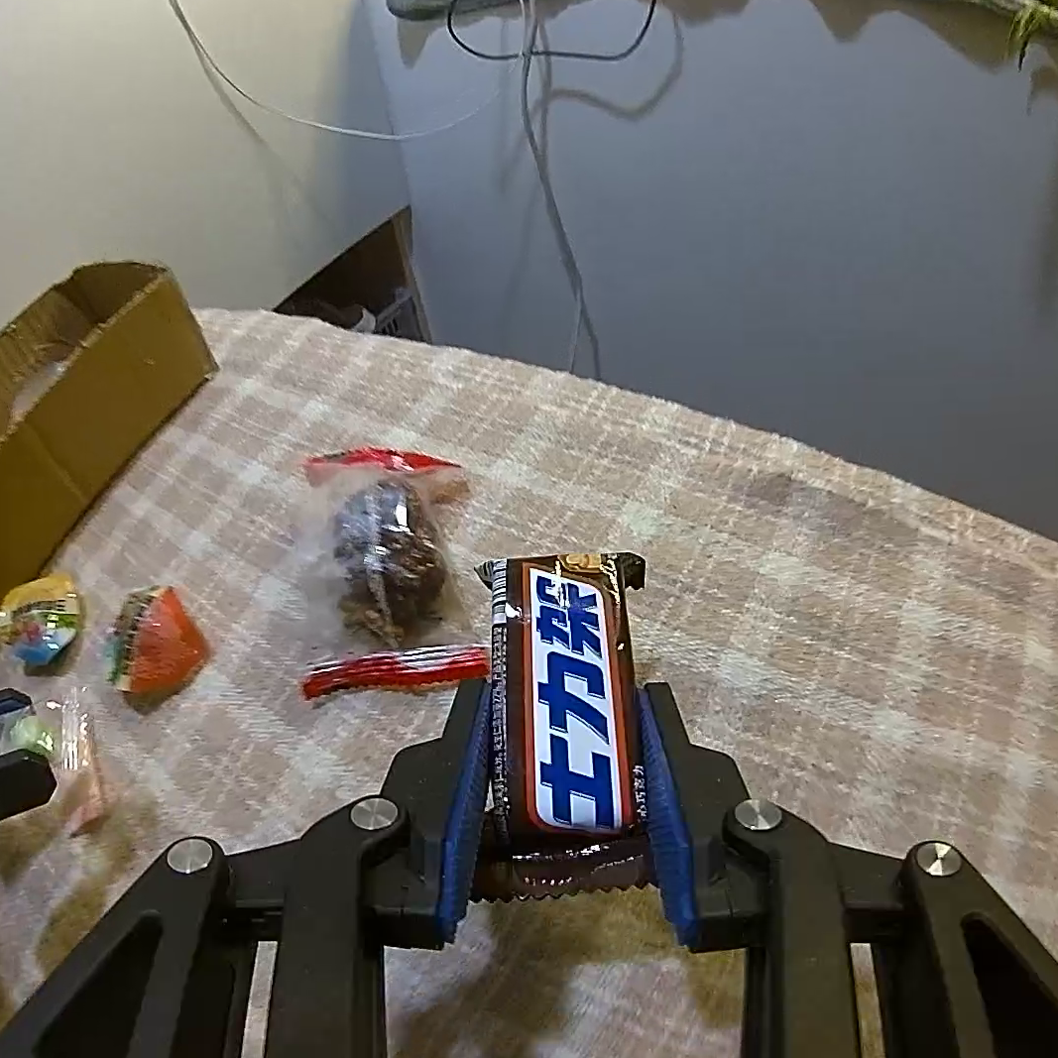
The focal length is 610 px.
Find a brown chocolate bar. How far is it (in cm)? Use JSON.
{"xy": [566, 796], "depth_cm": 9.9}
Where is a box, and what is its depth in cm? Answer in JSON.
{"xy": [120, 322], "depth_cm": 20.8}
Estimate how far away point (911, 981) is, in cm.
5.3
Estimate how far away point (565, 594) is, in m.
0.126
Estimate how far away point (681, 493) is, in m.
0.201
